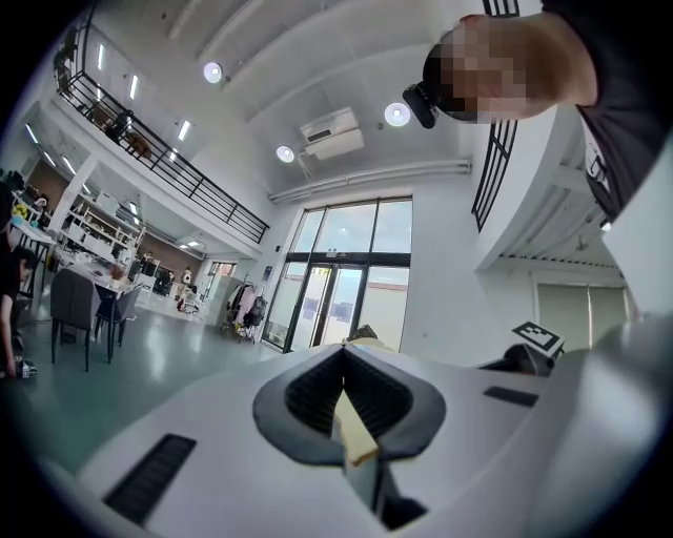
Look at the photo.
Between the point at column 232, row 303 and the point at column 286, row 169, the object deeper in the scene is the point at column 286, row 169.
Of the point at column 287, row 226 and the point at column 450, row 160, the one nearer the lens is the point at column 450, row 160.
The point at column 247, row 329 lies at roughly 339 cm from the camera.
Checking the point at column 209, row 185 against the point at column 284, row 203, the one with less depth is the point at column 209, row 185.
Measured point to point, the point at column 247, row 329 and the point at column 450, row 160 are 617 cm apart.
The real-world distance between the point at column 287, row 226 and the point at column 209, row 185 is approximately 264 cm.
